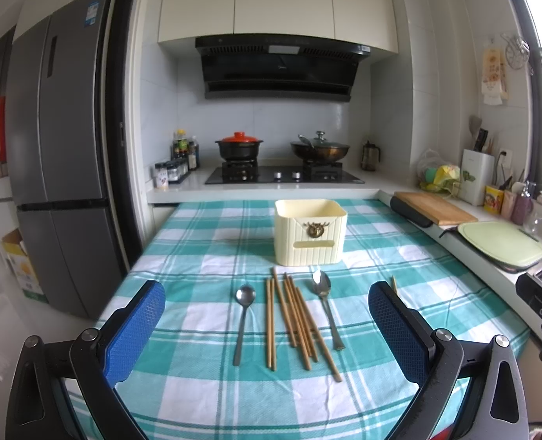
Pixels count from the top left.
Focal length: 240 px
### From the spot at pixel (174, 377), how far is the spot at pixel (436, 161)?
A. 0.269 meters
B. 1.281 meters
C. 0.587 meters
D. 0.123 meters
B

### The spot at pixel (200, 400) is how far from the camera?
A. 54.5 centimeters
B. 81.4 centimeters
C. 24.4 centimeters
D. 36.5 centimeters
C

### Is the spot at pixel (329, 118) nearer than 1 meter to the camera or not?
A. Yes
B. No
B

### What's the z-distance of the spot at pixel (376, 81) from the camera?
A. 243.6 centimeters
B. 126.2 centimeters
B

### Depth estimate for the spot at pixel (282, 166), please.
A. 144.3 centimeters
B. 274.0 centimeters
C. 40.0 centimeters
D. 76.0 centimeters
A

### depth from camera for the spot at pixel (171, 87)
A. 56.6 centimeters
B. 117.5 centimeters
B

